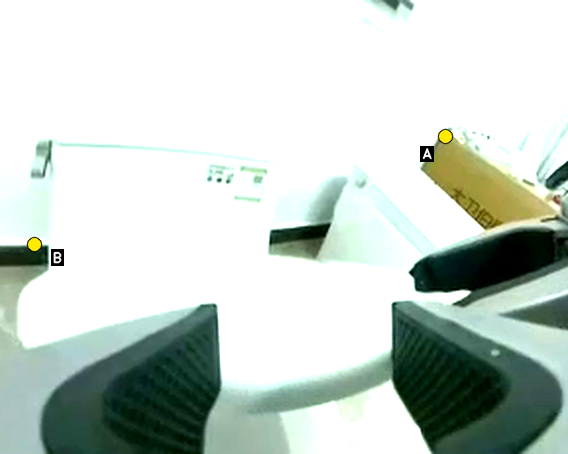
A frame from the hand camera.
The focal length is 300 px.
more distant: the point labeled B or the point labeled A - The point labeled A.
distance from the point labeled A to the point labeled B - 175.8 cm.
